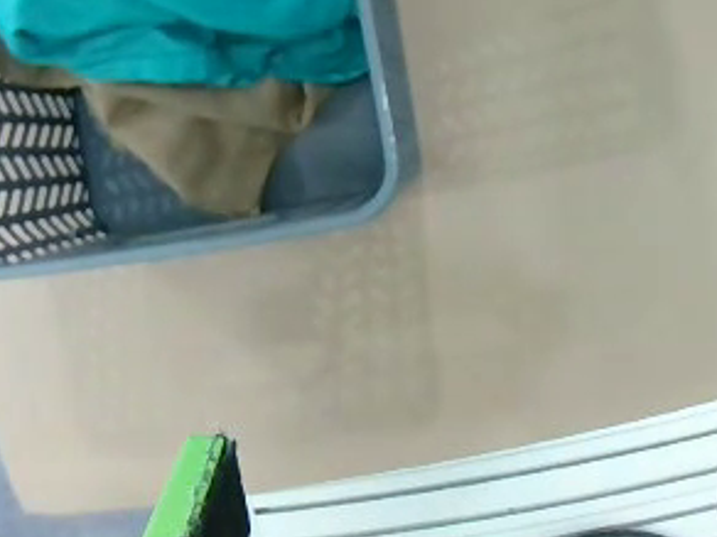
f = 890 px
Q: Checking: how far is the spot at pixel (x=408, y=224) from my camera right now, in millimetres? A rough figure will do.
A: 493 mm
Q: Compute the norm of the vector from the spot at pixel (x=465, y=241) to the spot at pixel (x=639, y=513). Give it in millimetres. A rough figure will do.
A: 289 mm
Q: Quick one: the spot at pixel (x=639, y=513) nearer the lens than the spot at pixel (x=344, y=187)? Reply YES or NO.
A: NO
